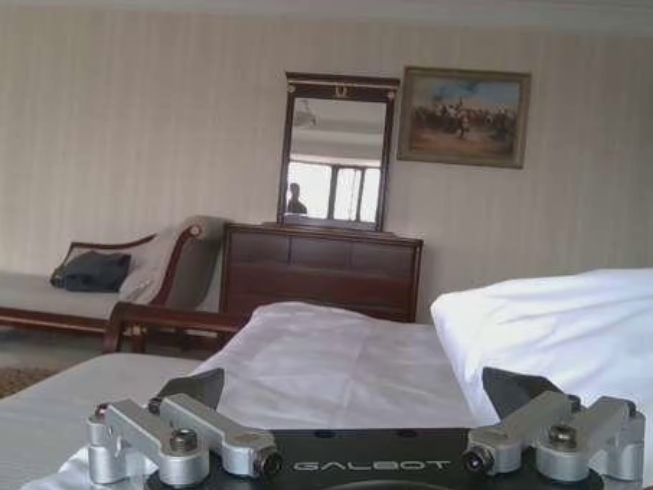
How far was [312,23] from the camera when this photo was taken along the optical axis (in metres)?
3.76

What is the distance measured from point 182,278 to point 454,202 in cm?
177.9

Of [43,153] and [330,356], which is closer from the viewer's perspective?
[330,356]

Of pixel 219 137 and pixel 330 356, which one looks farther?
pixel 219 137

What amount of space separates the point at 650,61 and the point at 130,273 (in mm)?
3497

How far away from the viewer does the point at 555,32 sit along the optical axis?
11.855 ft

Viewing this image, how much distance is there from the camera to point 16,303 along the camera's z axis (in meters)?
3.19

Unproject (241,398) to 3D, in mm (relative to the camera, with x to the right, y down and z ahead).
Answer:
(-130, 235, 868)

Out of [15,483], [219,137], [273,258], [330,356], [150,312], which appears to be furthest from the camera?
[219,137]

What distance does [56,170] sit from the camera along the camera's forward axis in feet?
12.91

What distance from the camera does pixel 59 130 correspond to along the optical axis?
12.889ft

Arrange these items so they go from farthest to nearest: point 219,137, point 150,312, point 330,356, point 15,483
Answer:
1. point 219,137
2. point 150,312
3. point 330,356
4. point 15,483

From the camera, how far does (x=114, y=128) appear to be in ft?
12.78

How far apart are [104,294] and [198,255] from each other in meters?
0.58

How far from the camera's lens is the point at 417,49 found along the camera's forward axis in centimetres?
369.8

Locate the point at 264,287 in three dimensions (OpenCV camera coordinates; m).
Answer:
(-0.363, 0.249, 3.330)

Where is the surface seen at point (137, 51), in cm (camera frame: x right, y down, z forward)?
(-128.8, -132.4, 386.7)

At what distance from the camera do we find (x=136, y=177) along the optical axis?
3887 millimetres

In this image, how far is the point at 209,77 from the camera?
3827 mm

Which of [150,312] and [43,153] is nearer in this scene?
[150,312]

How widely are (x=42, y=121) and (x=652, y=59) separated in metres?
4.05

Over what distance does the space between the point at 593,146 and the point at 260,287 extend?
2.28 m

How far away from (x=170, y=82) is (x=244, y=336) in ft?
9.56
